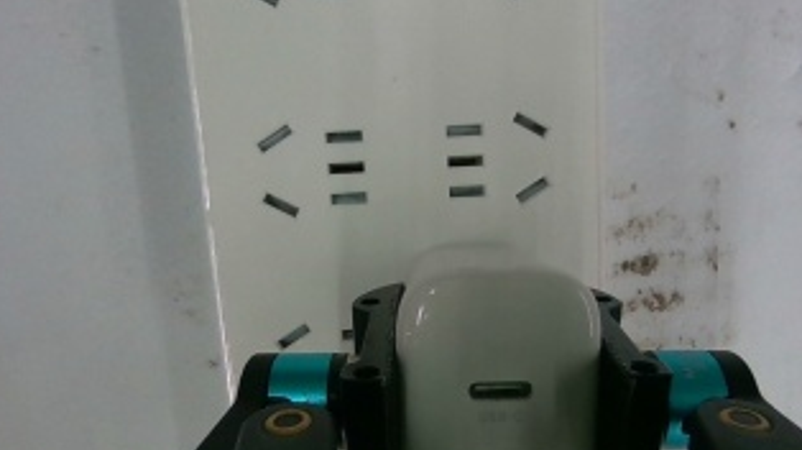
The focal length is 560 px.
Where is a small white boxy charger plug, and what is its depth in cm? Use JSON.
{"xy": [496, 318], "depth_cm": 8.1}
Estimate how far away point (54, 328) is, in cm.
14.6
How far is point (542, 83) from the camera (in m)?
0.117
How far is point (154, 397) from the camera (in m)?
0.150
